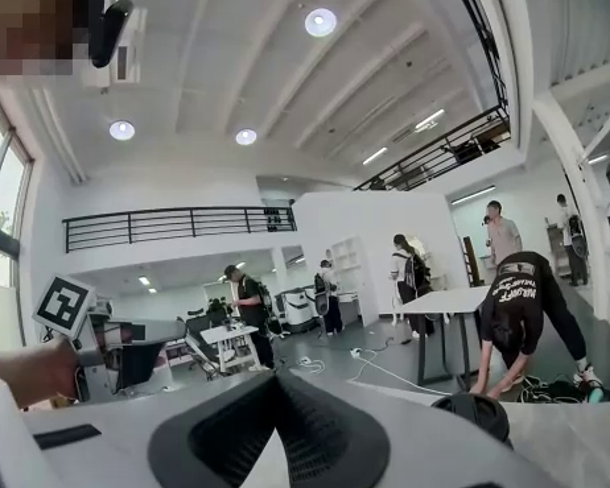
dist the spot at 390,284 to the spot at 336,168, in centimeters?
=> about 607.8 centimeters
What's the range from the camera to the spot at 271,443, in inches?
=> about 13.8 inches
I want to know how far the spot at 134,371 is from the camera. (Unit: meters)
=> about 0.171 meters
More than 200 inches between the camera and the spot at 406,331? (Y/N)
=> N
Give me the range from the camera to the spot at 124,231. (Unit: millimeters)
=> about 3376 millimeters
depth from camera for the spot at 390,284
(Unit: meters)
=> about 3.903 meters
